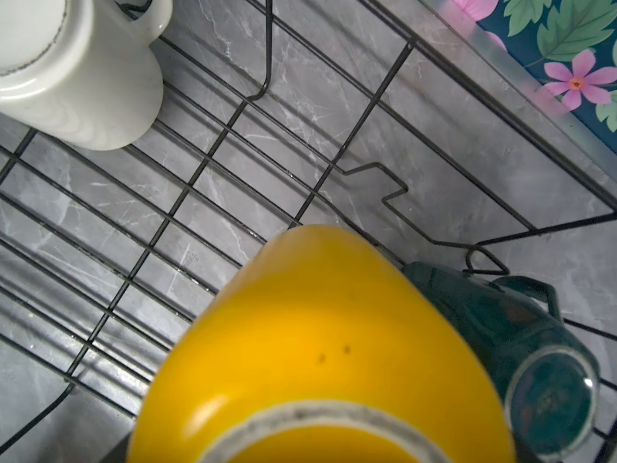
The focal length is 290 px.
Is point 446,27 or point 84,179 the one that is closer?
point 84,179

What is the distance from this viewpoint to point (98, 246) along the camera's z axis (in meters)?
0.228

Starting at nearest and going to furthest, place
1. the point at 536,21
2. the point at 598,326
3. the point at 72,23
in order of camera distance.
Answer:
the point at 72,23
the point at 536,21
the point at 598,326

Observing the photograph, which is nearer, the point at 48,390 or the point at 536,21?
the point at 48,390

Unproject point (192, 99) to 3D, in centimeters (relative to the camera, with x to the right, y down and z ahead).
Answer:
(-9.3, -9.9, 23.7)

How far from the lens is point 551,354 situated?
12.0 centimetres

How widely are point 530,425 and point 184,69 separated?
299 millimetres

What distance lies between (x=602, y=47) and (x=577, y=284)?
0.192 meters

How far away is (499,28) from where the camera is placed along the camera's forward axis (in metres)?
0.270

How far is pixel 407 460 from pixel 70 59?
0.187 m

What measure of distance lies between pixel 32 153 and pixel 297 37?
8.41 inches

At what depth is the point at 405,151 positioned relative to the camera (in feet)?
0.845

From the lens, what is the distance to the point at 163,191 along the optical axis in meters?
0.233

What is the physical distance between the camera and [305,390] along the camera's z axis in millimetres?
52

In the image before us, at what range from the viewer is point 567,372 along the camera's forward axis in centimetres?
12.2

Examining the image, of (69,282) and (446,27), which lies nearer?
(69,282)

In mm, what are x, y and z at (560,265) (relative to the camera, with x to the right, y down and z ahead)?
(239, 30, 275)

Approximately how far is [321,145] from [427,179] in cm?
9.8

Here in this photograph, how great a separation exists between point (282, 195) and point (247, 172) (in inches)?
1.31

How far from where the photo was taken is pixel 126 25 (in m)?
0.165

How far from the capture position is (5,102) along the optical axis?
0.439 ft

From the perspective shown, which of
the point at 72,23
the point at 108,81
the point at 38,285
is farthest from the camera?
the point at 38,285

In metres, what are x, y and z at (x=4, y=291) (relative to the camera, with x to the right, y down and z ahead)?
(-0.222, 0.041, 0.216)
